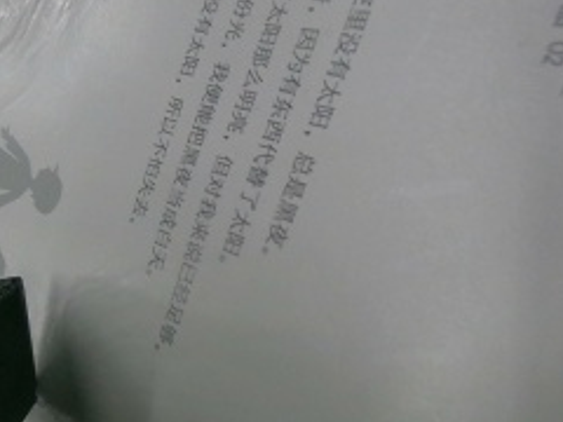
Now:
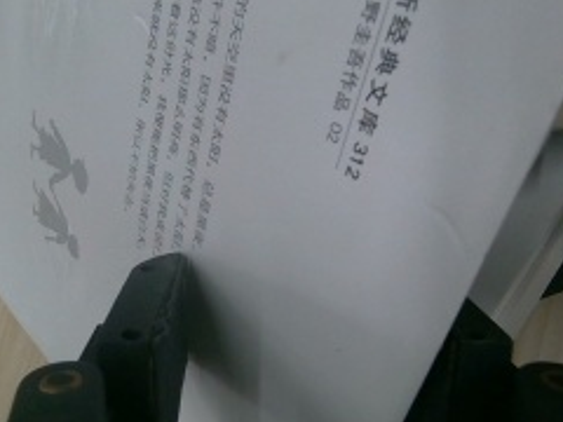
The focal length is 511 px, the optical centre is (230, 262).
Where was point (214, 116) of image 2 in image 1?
moved
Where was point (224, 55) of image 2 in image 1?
moved
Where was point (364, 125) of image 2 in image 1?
moved
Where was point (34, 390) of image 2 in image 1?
on the gripper
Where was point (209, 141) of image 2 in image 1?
moved
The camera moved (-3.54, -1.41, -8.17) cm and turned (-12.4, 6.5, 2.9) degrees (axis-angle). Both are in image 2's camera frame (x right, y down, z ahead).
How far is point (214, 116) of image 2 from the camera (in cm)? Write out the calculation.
Same point in image 1: it moved, so can't triangulate
Depth ≈ 9.2 cm
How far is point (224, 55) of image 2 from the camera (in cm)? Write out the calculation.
Same point in image 1: it moved, so can't triangulate
Depth ≈ 8.8 cm
